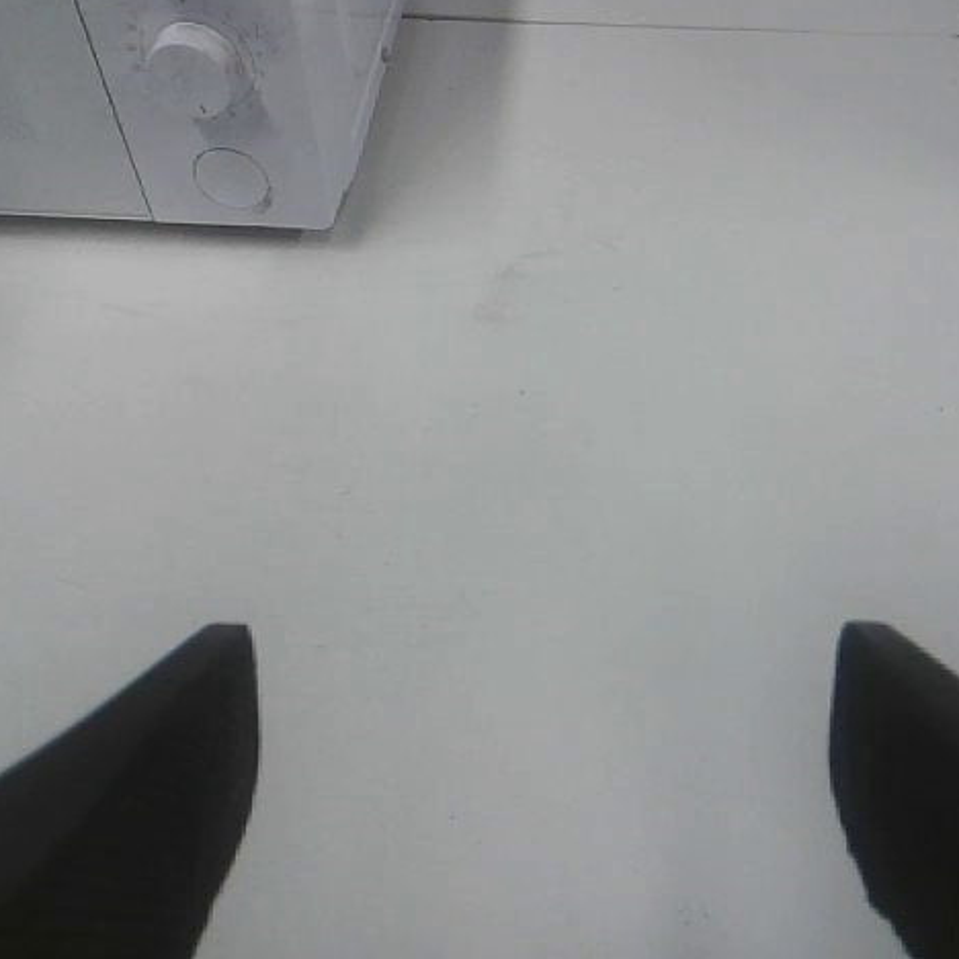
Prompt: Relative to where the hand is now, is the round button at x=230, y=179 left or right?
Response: left

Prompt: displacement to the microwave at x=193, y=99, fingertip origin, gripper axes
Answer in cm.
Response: 14.6 centimeters to the left, 4.6 centimeters up, 37.2 centimeters forward

